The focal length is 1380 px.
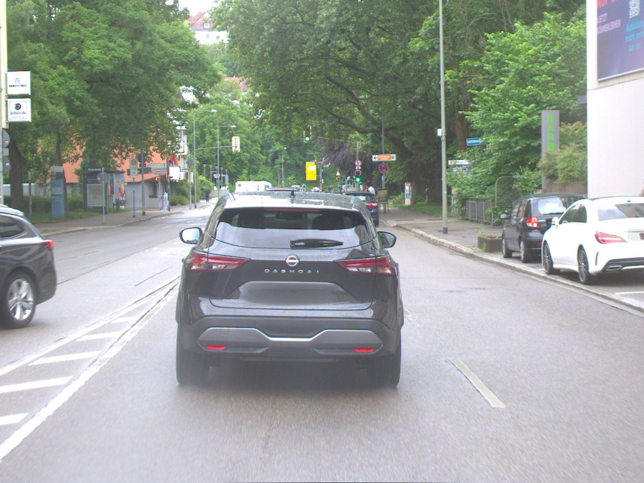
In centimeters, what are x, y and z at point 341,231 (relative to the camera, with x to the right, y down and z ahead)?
(14, -8, 1027)

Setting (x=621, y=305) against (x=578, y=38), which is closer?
(x=621, y=305)

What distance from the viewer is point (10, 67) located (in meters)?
45.7

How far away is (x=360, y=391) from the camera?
10.3 m

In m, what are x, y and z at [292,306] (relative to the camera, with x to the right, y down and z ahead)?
(-0.22, 0.48, 10.16)

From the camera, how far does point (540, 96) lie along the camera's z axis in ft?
162

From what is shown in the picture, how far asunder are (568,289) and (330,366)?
12820 mm

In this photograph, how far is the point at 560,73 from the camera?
4948 centimetres

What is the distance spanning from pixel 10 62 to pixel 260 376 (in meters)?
37.5

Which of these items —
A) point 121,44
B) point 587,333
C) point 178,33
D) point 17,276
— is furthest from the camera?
point 178,33

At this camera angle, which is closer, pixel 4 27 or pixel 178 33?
pixel 4 27

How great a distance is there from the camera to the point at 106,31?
61935 millimetres

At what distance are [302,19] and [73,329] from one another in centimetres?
6116

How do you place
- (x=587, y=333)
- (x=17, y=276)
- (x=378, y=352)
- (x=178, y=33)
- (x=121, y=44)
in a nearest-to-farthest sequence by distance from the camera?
(x=378, y=352) < (x=17, y=276) < (x=587, y=333) < (x=121, y=44) < (x=178, y=33)

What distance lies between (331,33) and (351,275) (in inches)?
2417

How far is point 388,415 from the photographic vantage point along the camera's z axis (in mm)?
10457

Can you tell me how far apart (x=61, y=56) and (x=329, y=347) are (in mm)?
54798

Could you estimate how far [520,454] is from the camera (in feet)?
30.5

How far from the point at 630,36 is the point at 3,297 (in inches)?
947

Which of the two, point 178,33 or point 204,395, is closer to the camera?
point 204,395

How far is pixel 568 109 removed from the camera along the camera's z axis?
144ft

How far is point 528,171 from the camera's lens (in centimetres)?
4483

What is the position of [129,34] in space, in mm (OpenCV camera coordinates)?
(-8576, -9158, 61580)
